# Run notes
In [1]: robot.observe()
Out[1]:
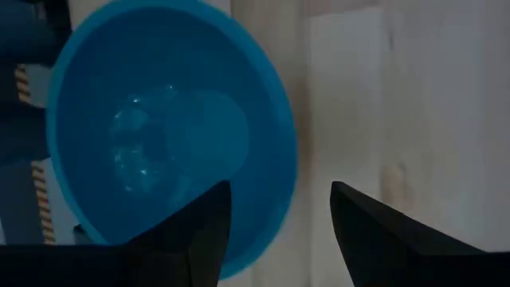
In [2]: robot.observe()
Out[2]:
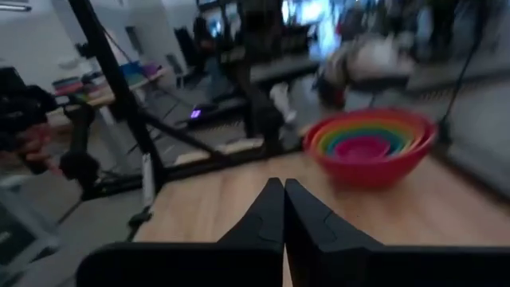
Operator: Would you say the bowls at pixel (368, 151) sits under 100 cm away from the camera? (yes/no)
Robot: yes
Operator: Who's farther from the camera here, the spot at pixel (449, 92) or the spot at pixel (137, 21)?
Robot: spot at pixel (137, 21)
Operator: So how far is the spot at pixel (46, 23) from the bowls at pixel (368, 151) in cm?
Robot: 437.9
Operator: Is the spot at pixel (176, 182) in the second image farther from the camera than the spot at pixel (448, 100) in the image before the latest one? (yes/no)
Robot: yes
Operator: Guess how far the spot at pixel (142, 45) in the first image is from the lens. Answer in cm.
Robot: 14.1
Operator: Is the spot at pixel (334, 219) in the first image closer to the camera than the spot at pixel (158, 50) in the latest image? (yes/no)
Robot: yes
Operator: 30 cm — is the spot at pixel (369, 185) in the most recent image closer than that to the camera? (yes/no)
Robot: no
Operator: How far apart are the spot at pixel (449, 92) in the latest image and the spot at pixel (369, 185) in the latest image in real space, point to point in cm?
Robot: 299.4
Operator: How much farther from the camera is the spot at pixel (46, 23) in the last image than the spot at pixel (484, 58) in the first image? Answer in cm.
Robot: 322.0
